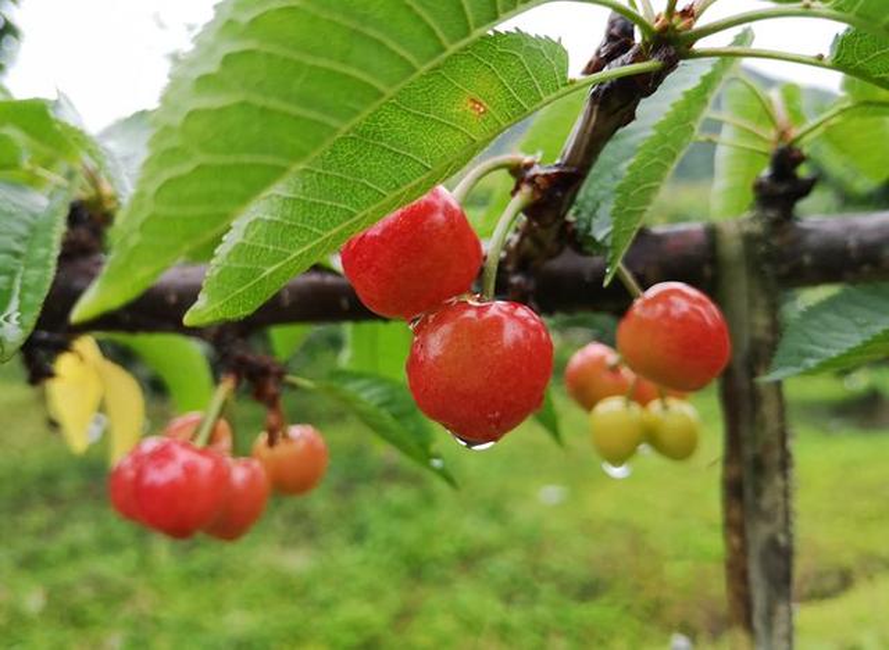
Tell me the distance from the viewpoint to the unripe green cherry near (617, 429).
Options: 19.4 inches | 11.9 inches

11.9 inches

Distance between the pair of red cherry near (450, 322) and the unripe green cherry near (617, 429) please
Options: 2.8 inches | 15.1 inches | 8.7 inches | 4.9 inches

4.9 inches

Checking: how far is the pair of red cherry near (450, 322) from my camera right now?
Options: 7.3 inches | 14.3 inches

7.3 inches

